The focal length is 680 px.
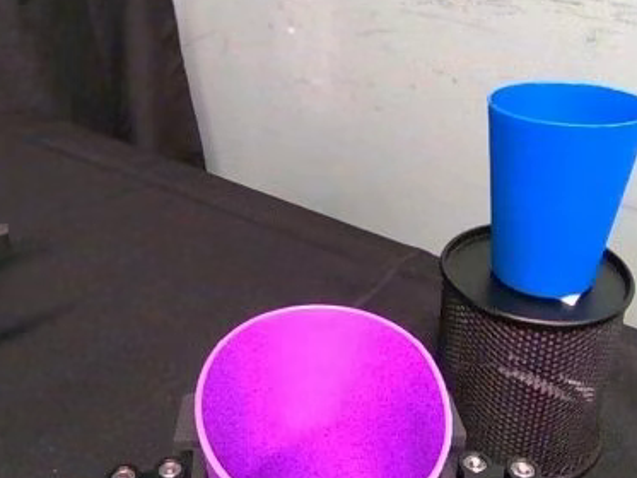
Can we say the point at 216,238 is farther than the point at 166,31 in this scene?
No

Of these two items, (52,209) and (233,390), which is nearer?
(233,390)

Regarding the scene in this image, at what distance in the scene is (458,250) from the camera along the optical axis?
1.121 feet

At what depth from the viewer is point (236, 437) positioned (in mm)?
163

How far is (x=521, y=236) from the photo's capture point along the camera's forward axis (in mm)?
292

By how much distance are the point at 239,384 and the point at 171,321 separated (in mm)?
299

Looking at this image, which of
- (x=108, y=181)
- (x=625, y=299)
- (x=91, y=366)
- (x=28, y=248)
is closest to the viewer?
(x=625, y=299)

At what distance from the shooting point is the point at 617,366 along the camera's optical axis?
40.7cm

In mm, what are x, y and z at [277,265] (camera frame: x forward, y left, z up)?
(507, 31, -20)

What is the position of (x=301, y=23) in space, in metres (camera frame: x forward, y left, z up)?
(0.868, 0.023, 0.284)

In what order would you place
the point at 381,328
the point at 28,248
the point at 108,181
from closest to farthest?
the point at 381,328, the point at 28,248, the point at 108,181

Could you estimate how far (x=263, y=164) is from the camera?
1.030 m

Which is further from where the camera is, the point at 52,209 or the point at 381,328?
the point at 52,209

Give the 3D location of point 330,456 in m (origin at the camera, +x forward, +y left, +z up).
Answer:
(0.175, -0.003, -0.055)

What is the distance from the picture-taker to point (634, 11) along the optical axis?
609 mm

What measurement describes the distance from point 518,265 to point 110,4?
0.772 meters

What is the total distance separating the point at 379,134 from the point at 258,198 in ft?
0.984

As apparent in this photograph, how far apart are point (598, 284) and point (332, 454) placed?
0.615 ft

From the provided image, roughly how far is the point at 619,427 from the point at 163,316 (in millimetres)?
277

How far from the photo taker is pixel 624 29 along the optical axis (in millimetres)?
622

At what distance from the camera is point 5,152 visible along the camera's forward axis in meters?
0.706

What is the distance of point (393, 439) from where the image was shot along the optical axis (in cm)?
16.5

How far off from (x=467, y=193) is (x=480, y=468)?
0.685m
